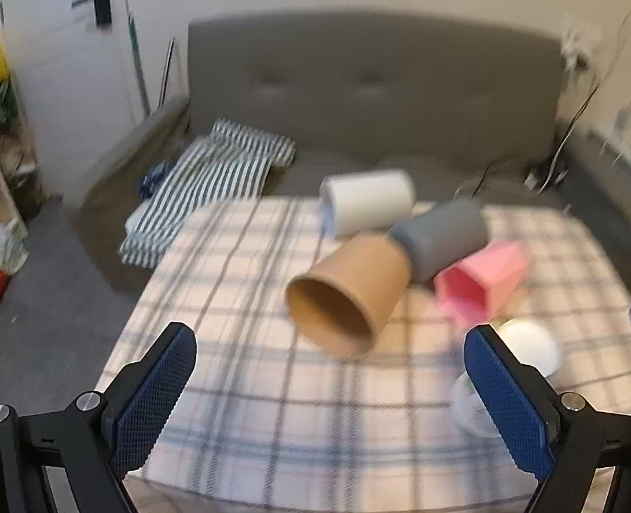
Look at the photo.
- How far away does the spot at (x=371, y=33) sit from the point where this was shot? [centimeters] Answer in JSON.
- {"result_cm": 84.8}
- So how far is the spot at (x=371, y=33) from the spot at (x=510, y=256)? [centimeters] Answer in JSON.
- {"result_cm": 81.4}
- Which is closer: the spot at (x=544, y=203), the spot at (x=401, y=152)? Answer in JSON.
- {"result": "spot at (x=544, y=203)"}
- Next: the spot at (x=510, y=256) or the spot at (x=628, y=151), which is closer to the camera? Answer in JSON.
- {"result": "spot at (x=510, y=256)"}
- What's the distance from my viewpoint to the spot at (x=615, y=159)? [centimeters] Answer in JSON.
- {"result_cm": 81.5}
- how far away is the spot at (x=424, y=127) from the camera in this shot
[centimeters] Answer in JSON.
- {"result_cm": 95.6}
